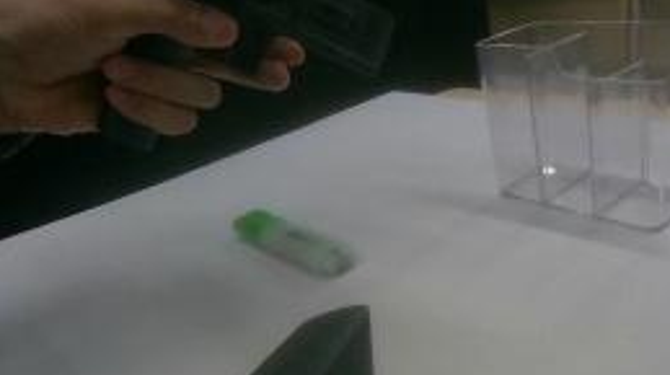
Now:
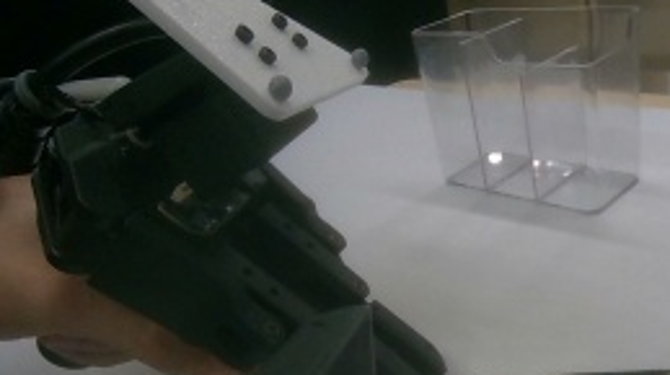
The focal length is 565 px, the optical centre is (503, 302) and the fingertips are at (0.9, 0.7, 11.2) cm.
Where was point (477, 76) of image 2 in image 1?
[541, 89]
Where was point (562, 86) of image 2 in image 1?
[628, 101]
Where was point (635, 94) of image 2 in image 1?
out of view
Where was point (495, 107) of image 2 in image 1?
[557, 120]
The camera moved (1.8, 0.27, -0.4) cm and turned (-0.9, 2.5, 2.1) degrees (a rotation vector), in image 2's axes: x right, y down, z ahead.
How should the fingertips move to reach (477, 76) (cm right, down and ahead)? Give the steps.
Same point in image 1: (541, 89)
Lens distortion: small
With the camera's turn undone = (541, 89) rotated by (0.9, -2.5, -2.1) degrees = (508, 78)
Shift in x = 508 - 477 = 31 px
Pixels from centre = 508 - 503 = 5 px
Depth = (focal length * move right - pixels from centre * move ahead) / shift = (565 * 1.8 - 5 * (-0.4)) / 31 = (1017 - (-2)) / 31 = 1019 / 31 = 32.9 cm
Right of the camera = (x - centre x) * depth / focal length = (477 - 503) * 32.9 / 565 = -1.5 cm
Down from the camera = (y - centre y) * depth / focal length = (76 - 302) * 32.9 / 565 = -13.2 cm
Offset = (right, down, depth) - fingertips = (-1.5, -13.2, 32.9) - (0.9, 0.7, 11.2) = (-2.4, -13.9, 21.7) cm
Between the fingers? no
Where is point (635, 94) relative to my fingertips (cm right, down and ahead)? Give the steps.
Same point in image 1: out of view, so can't triangulate
Depth: about 32.8 cm
Right of the camera = (x - centre x) * depth / focal length = (635 - 503) * 32.8 / 565 = 7.7 cm
Down from the camera = (y - centre y) * depth / focal length = (94 - 302) * 32.8 / 565 = -12.1 cm
Offset = (right, down, depth) - fingertips = (7.7, -12.1, 32.8) - (0.9, 0.7, 11.2) = (6.8, -12.8, 21.6) cm
Between the fingers? no
